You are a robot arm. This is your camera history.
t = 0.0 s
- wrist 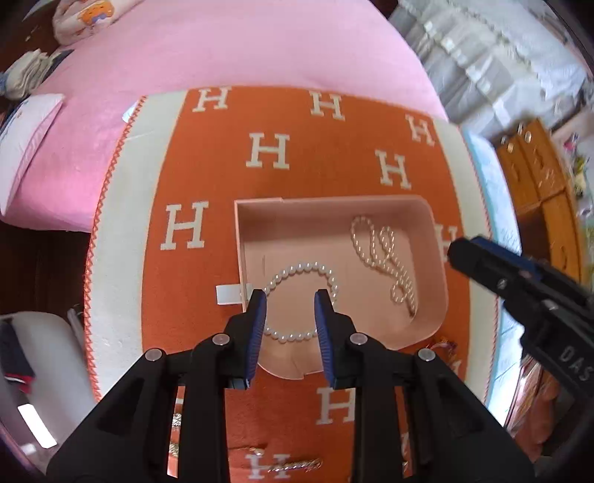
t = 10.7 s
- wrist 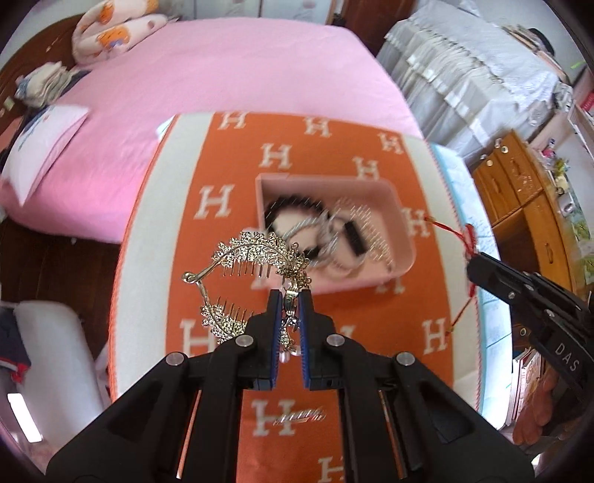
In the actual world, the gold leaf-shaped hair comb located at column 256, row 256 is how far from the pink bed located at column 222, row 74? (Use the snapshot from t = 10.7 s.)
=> About 824 millimeters.
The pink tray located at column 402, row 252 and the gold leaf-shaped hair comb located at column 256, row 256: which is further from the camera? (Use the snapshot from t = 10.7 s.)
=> The pink tray.
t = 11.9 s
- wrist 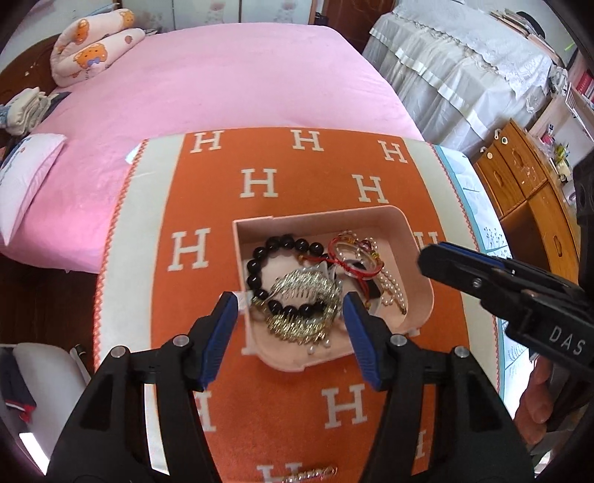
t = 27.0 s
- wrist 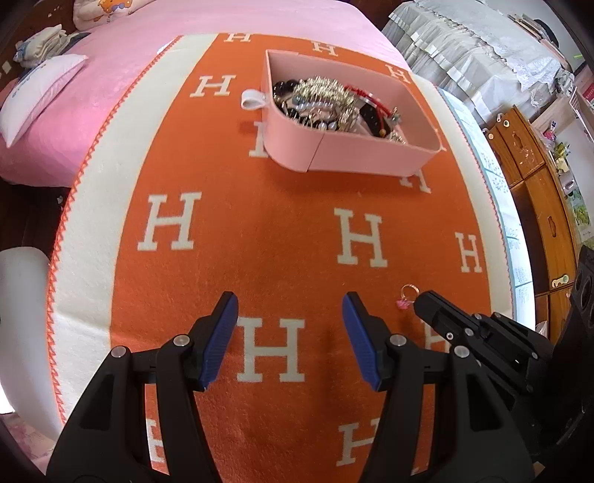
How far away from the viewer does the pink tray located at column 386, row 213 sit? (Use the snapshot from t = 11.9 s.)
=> About 236 millimeters.
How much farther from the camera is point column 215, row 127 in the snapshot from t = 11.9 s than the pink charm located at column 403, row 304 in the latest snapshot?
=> 341 millimeters.
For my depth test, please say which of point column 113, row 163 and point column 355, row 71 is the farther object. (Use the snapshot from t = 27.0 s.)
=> Point column 355, row 71.
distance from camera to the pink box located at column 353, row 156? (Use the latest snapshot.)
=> About 177 millimeters.
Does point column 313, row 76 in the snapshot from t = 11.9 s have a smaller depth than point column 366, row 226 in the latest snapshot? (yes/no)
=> No.
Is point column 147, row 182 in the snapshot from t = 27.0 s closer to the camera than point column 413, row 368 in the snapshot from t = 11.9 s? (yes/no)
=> No.
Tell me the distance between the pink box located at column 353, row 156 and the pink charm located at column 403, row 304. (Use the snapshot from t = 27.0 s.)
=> About 129 millimeters.
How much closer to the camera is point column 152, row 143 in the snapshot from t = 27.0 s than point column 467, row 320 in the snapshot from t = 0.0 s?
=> 41 millimeters.
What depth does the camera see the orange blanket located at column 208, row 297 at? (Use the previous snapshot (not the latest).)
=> About 212 millimeters.
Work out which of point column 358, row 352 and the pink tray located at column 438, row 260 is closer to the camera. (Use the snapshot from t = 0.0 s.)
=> Point column 358, row 352.
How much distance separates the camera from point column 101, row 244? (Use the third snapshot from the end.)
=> About 838 millimeters.
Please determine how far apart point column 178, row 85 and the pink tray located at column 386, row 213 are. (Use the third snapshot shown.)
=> About 800 millimeters.
